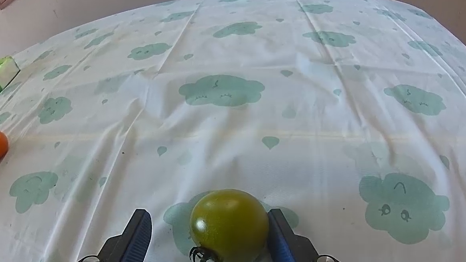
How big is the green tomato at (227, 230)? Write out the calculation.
Actual size ≈ 3.1 cm
Edge pixels: (211, 251), (254, 196)
Apparent size = √((254 - 211)² + (251 - 196)²) = 70 px
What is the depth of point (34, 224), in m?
0.152
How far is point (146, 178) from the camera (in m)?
0.162
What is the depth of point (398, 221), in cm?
10.5
